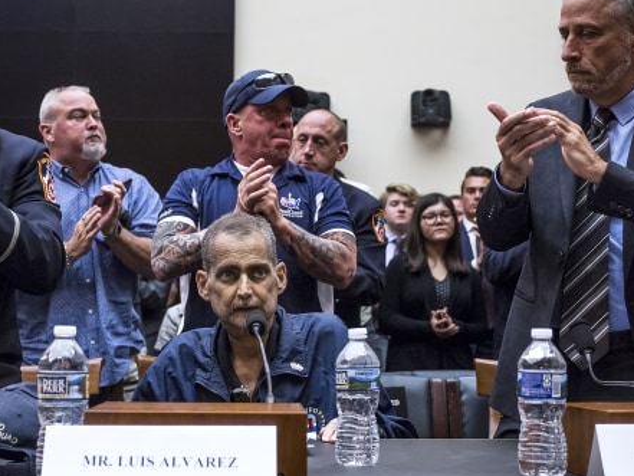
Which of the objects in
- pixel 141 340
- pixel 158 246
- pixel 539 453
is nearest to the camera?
pixel 539 453

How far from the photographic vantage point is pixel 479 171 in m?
6.15

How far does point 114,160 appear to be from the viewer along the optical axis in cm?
745

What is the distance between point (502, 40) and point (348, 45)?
3.42 ft

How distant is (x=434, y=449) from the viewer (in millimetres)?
2131

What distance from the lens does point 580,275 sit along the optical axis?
2301 mm

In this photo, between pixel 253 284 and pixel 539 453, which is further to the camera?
pixel 253 284

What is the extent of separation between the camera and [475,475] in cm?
186

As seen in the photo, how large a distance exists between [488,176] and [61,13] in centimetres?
322

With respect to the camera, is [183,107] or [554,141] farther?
[183,107]

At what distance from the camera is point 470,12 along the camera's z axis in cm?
772

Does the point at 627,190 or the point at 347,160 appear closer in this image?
the point at 627,190

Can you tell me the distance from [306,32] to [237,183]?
4551 millimetres

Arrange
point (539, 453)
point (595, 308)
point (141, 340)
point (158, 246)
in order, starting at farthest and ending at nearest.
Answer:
point (141, 340), point (158, 246), point (595, 308), point (539, 453)

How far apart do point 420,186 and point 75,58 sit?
2476mm

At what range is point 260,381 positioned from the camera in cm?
250

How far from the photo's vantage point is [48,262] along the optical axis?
2.33 metres

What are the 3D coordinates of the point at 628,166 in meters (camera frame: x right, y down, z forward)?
(0.64, -0.15, 2.35)

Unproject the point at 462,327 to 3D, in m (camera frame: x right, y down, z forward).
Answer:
(0.65, 0.40, 5.06)

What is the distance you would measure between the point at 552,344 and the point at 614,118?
22.2 inches

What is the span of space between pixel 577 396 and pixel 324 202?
1.29 metres

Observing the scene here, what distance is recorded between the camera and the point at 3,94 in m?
7.43

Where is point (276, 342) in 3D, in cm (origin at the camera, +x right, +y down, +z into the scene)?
(-9, 23, 254)
